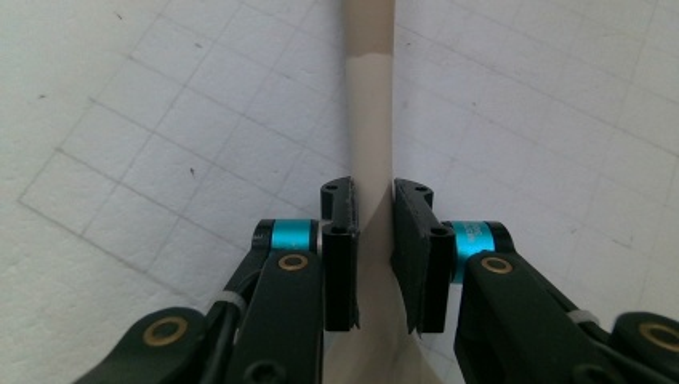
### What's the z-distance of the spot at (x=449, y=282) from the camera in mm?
73 mm

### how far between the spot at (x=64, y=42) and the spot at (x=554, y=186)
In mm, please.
180 mm

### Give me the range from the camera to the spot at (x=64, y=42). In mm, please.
123 mm

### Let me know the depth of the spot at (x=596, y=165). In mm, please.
121 mm

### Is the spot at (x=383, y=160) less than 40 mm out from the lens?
No

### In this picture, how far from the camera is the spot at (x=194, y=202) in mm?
112 mm

